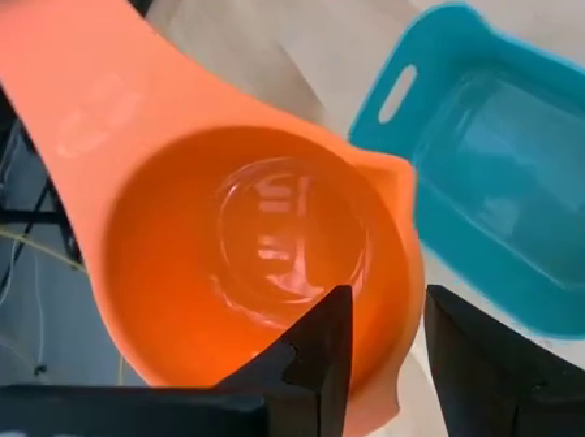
Query: The teal basket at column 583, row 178: how far in front of the fingers, along the direction the hand points in m?
Result: 0.112
Query: left or right for the orange plastic measuring cup
Result: left
Query: Along the approach vector, what's the offset from the TCP to the orange plastic measuring cup in m?
Result: 0.020
Query: do i go right to grab the teal basket? Write 1 for yes and 0 for no.
Result: 1
